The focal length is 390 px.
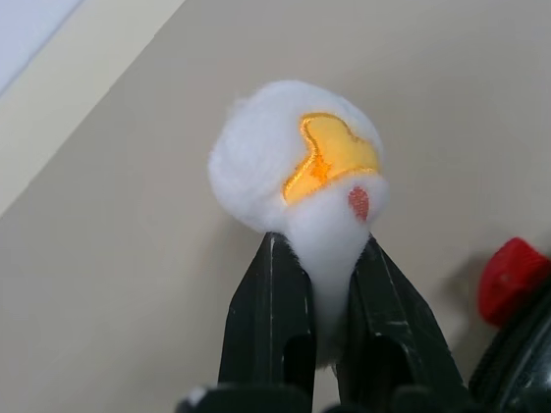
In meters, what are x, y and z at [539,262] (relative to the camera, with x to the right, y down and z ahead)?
(0.082, 0.017, 0.118)

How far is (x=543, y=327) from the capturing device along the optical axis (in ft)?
0.35

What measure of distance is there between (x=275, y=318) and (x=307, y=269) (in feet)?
0.04

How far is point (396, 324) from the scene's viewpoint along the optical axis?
6.3 cm

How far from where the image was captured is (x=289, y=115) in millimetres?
87

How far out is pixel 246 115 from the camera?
0.09 metres

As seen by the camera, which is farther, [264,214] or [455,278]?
[455,278]

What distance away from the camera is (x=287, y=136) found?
84 millimetres

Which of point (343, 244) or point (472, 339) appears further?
point (472, 339)

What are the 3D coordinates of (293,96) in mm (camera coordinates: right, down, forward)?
(4, -26, 91)

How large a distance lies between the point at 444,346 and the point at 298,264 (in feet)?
0.09

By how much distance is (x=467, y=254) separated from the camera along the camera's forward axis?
0.14 meters

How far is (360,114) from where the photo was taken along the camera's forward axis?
0.10 metres

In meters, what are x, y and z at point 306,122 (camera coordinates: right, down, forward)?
(0.007, -0.019, 0.085)

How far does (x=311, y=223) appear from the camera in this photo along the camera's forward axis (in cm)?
7.2

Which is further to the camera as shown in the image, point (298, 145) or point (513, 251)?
point (513, 251)

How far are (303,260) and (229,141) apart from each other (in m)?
0.03

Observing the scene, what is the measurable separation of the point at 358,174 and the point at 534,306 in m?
0.08

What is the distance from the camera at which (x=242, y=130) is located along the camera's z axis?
8.7 centimetres

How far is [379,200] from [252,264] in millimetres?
29

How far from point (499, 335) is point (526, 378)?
0.58 inches
